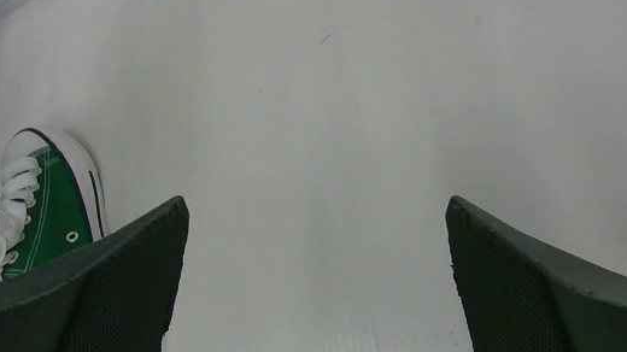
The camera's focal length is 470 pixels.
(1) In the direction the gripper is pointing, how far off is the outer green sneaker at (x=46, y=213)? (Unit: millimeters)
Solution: 104 millimeters
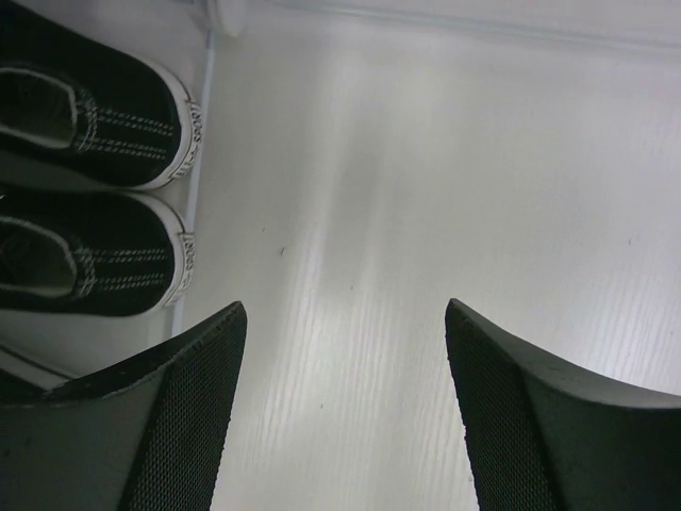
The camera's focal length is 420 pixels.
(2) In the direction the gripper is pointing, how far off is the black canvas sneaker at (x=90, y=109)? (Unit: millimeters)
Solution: 56 millimeters
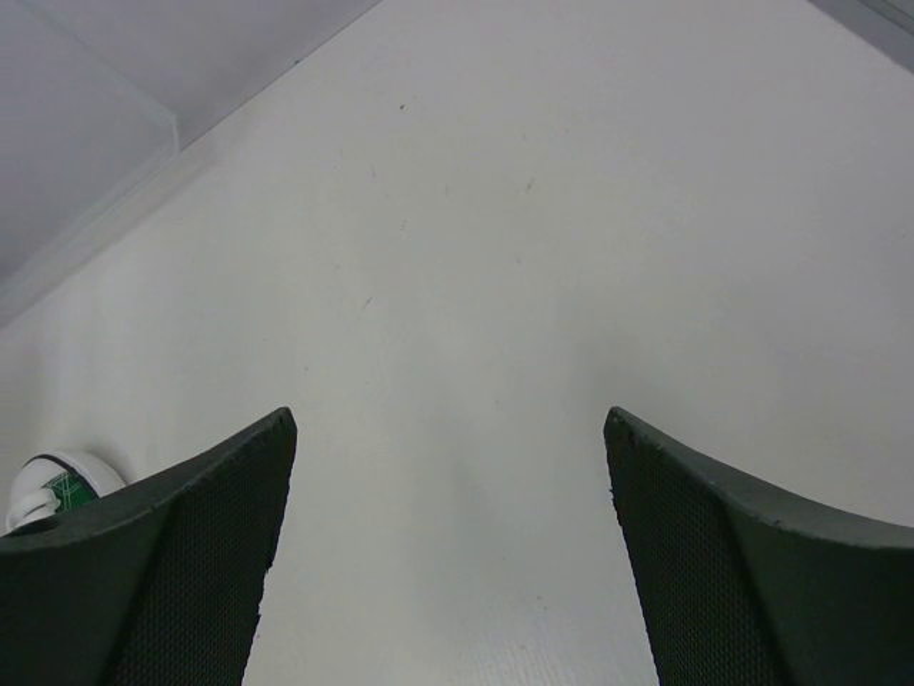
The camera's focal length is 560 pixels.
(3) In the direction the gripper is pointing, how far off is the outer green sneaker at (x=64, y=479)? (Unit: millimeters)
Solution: 104 millimeters
